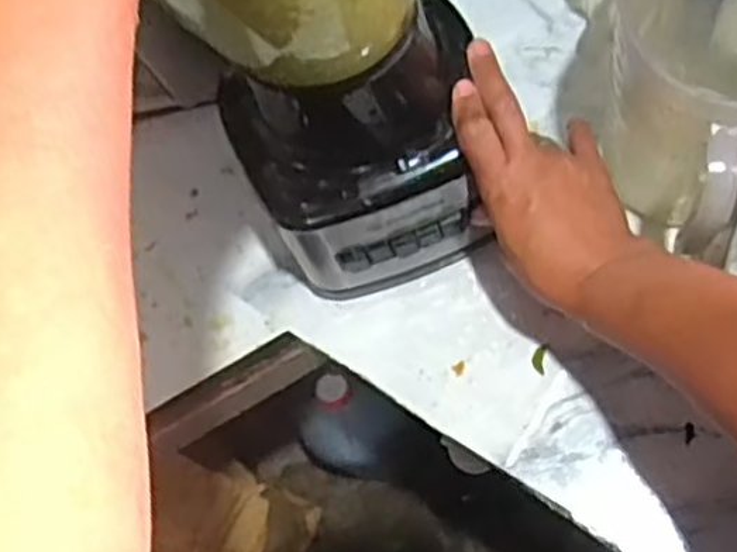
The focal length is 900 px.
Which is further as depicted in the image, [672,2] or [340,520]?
[340,520]

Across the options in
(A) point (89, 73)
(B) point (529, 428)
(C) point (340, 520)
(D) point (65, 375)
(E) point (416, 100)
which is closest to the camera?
(D) point (65, 375)

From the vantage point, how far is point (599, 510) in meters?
0.560

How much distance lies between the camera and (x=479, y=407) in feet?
1.942

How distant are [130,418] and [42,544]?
0.115 feet

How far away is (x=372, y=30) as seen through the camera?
17.37 inches

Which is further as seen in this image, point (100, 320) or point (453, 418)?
point (453, 418)

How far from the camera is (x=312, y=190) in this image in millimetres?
522

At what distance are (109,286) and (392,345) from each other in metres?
0.418

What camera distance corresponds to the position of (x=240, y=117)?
1.736 ft

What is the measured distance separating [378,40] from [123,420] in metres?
0.301

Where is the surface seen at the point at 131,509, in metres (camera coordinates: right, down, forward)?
(-0.047, 0.049, 0.197)

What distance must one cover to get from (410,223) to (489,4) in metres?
0.231

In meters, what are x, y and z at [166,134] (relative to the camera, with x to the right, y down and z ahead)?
(-0.139, -0.102, 0.696)

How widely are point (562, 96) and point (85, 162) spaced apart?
498 mm

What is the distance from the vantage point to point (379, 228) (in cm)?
54.0

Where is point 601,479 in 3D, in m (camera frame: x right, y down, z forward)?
(0.152, 0.133, 0.563)

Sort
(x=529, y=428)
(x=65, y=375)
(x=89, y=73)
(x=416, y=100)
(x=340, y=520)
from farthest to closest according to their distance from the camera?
(x=340, y=520) > (x=529, y=428) > (x=416, y=100) > (x=89, y=73) > (x=65, y=375)

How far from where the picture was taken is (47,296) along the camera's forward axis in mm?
191

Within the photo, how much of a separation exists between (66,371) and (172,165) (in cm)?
51.5

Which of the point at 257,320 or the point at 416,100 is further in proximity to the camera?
the point at 257,320

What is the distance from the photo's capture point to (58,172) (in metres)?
0.203

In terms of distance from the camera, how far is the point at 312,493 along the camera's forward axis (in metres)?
1.258
